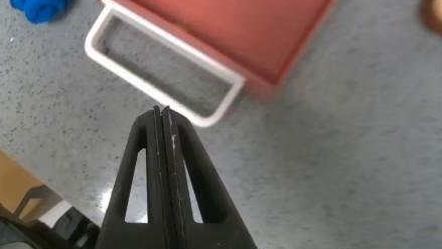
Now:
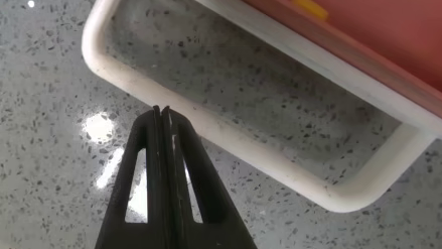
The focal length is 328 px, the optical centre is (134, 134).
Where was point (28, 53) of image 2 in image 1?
[60, 58]
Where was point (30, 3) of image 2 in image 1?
[66, 34]
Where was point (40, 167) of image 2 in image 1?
[56, 119]
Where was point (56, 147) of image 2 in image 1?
[67, 107]
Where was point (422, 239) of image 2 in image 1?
[269, 167]
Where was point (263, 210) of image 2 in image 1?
hidden
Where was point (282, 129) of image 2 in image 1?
[186, 99]
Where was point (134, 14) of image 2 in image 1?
[114, 40]
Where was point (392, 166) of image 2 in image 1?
[224, 102]
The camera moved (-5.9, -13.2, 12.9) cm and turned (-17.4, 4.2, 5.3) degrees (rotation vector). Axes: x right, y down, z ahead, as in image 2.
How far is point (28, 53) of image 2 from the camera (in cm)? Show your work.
In image 1: (60, 58)
Lens distortion: small
Corrected for the turn = (60, 58) rotated by (17.4, -4.2, -5.3) degrees = (10, -52)
Disparity in y = -52 - 53 = -105 px
Pixels from centre = -52 - 134 = -186 px
Depth = (focal length · move down - pixels from centre · move ahead) / disparity = (328 · (-13.2) - (-186) · 12.9) / (-105) = (-4329.6 - (-2399.4)) / (-105) = -1930.2 / (-105) = 18.4 cm
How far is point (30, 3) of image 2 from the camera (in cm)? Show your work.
In image 1: (66, 34)
Lens distortion: small
Corrected for the turn = (66, 34) rotated by (17.4, -4.2, -5.3) degrees = (12, -84)
Disparity in y = -84 - 3 = -87 px
Pixels from centre = -84 - 134 = -218 px
Depth = (focal length · move down - pixels from centre · move ahead) / disparity = (328 · (-13.2) - (-218) · 12.9) / (-87) = (-4329.6 - (-2812.2)) / (-87) = -1517.4 / (-87) = 17.4 cm
